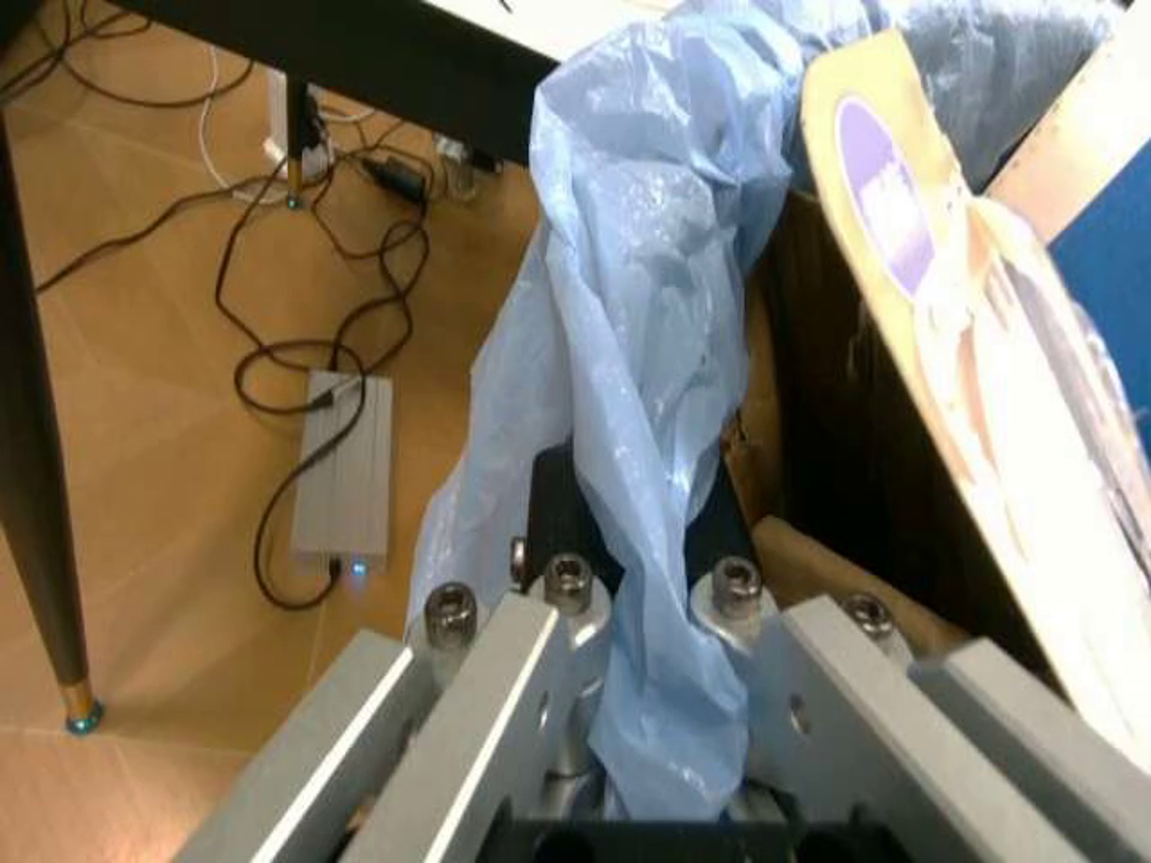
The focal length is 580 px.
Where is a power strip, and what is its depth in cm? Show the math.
Position in the image: (342, 475)
Edge pixels: (302, 465), (390, 470)
Span in the image = √((390 − 302)² + (470 − 465)²) = 88 px
Actual span ≈ 12.9 cm
Distance from the camera = focal length × actual span / span in the image = 580 × 12.9 / 88 = 85.0 cm
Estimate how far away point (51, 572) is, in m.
0.505
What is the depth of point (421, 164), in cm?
132.5
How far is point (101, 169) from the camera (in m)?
1.040
